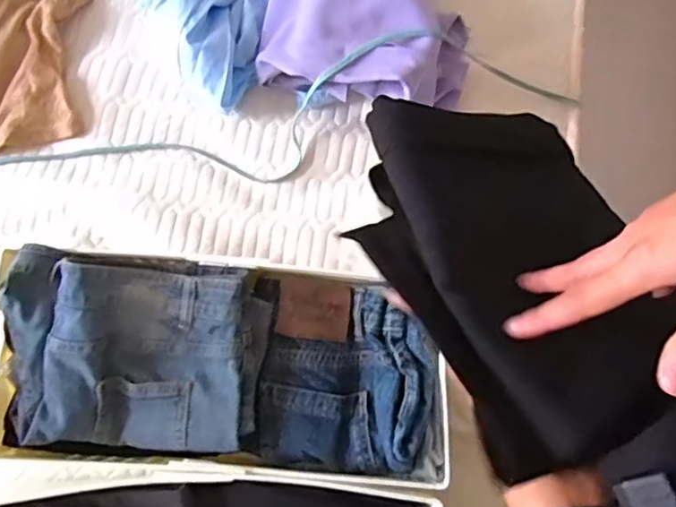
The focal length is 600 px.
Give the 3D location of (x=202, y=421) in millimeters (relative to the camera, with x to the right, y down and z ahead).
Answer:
(-132, 163, 588)

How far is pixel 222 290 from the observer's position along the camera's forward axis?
593 mm

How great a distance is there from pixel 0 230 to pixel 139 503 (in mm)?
371

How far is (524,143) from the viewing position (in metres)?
0.469

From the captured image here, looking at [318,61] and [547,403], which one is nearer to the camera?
[547,403]

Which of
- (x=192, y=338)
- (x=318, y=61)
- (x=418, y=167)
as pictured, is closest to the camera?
(x=418, y=167)

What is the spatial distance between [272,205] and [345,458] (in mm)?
315

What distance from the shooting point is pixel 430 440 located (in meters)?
0.591

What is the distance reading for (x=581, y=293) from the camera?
343 millimetres

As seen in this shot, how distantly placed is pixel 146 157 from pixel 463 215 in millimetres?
480

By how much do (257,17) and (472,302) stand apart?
528mm

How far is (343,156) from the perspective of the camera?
764 millimetres

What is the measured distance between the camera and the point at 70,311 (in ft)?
1.802

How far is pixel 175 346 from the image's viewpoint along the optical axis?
1.950ft

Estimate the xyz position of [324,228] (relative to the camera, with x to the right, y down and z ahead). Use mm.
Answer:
(-17, -31, 749)

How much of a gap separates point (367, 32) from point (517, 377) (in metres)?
0.469

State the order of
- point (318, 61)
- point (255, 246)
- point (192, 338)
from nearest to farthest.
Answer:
point (192, 338), point (318, 61), point (255, 246)

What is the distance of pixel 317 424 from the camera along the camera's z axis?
2.014 ft

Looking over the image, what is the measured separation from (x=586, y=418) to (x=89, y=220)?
601 mm

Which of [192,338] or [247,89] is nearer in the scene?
[192,338]

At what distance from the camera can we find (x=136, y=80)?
75.1cm

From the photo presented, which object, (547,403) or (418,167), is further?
(418,167)

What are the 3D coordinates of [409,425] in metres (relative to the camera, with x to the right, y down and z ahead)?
(0.067, 0.161, 0.580)
